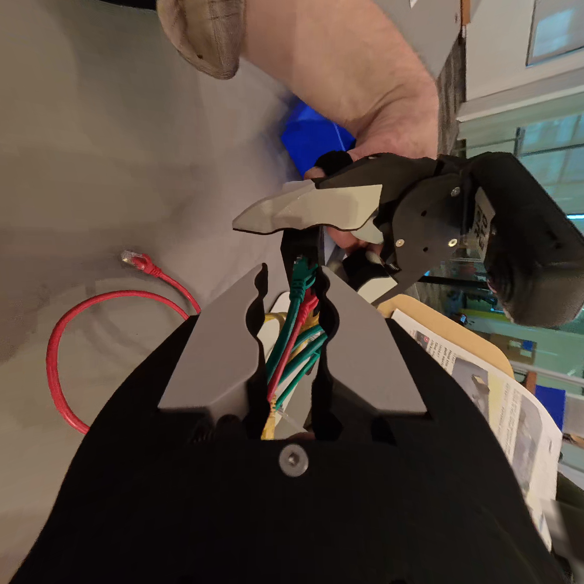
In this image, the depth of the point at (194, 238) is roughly 0.296 m.
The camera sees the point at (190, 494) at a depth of 0.045 m.
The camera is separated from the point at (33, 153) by 0.190 m.
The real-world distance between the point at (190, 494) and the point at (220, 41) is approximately 0.259 m.
